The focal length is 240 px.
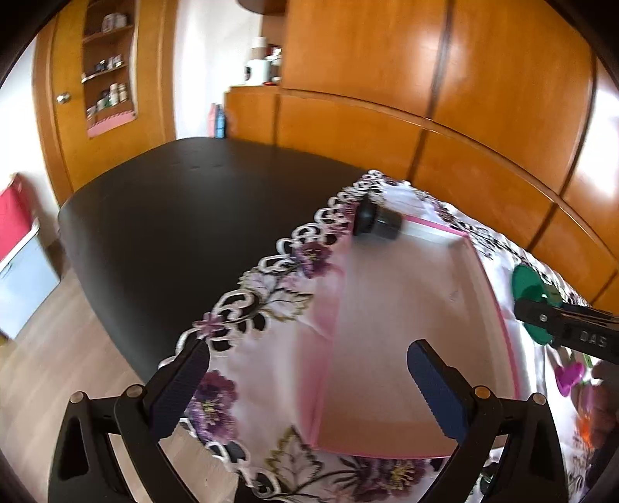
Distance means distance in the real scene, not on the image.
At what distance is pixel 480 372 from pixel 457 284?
0.122m

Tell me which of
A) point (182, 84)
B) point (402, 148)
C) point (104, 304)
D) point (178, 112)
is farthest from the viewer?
point (178, 112)

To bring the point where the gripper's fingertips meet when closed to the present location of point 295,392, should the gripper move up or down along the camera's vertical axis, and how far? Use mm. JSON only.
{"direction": "down", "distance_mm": 59}

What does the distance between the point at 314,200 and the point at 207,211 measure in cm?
17.3

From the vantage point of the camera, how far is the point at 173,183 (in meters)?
0.402

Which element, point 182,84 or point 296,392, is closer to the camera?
point 296,392

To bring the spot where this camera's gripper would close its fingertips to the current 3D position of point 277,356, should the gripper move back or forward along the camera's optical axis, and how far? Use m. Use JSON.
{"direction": "forward", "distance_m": 0.057}

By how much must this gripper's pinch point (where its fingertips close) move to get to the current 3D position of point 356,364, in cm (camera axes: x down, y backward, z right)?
(4.4, -5.5, 4.1)

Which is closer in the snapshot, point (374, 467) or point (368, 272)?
point (374, 467)

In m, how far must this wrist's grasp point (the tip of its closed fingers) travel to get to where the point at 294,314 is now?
0.090

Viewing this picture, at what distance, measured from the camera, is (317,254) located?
28.3cm

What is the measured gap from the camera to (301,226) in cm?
32.2

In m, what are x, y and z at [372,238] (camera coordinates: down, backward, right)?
(-0.043, -0.311, 0.087)

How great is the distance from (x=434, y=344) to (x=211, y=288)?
0.233 meters

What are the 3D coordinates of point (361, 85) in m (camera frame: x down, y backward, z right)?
(-0.422, -0.414, 0.123)

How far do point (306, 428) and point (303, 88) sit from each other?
662 millimetres

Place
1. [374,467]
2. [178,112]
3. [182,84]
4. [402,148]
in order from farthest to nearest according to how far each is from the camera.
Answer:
1. [178,112]
2. [182,84]
3. [402,148]
4. [374,467]

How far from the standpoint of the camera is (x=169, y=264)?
0.251 m

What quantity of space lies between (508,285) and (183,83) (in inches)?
77.06

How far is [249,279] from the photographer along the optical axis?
24.6cm

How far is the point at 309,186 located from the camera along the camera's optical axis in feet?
1.362

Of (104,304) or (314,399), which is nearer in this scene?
(314,399)

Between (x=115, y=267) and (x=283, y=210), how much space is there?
0.851ft

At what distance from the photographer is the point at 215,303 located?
0.219m

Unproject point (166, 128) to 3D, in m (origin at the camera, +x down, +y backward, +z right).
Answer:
(-1.066, -1.318, -1.058)

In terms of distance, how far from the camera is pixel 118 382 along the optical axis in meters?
0.579

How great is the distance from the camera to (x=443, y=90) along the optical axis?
1.093 feet
